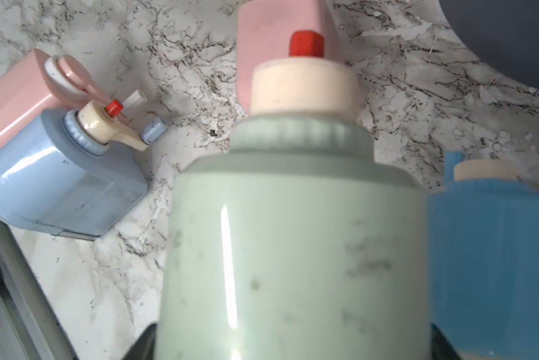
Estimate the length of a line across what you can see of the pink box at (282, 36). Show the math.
Physical size ≈ 5.9 cm
Endpoints: (236, 61), (329, 11)
Size in the image = sqrt((329 - 236)^2 + (61 - 11)^2) = 106 px
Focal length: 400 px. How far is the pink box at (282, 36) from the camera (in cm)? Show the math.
Distance = focal length * physical size / size in the image = 400 * 5.9 / 106 = 22.3 cm
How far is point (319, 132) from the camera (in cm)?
8.0
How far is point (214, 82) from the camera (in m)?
0.329
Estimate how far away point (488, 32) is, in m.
0.227
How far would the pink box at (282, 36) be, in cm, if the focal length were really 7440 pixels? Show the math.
Distance = focal length * physical size / size in the image = 7440 * 5.9 / 106 = 414.1 cm
